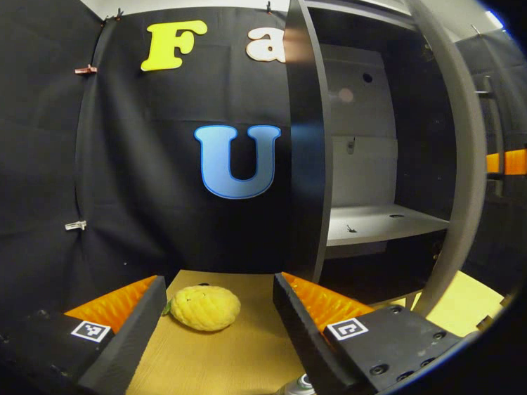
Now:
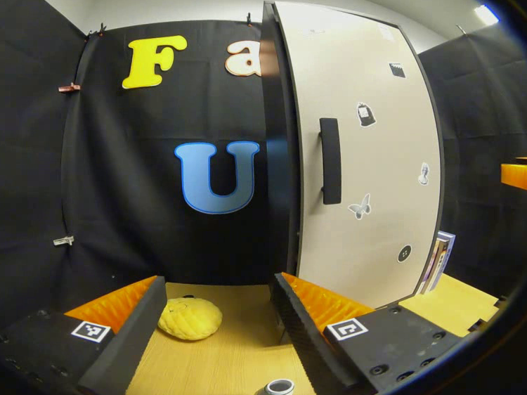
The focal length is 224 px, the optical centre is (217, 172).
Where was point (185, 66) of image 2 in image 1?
[206, 50]
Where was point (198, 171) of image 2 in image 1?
[218, 154]
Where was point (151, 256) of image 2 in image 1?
[166, 242]
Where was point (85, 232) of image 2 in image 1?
[98, 217]
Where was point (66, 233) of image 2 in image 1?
[78, 217]
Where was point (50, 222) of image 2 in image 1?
[62, 206]
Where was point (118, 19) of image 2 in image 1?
[135, 5]
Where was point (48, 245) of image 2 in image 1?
[59, 230]
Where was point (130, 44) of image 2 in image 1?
[149, 28]
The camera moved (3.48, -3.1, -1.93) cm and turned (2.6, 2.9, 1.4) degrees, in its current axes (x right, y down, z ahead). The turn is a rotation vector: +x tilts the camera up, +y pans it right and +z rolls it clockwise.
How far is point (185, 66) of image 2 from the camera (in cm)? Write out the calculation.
In image 1: (206, 50)
Lens distortion: too large to triangulate
Estimated depth ≈ 87.9 cm
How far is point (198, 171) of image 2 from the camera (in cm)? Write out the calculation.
In image 1: (218, 154)
Lens distortion: small
Corrected for the turn = (218, 154) rotated by (-2.6, -2.9, -1.4) degrees = (206, 164)
Disparity in x = 206 − 198 = 8 px, too small to triangulate
Estimated depth ≈ 83.4 cm
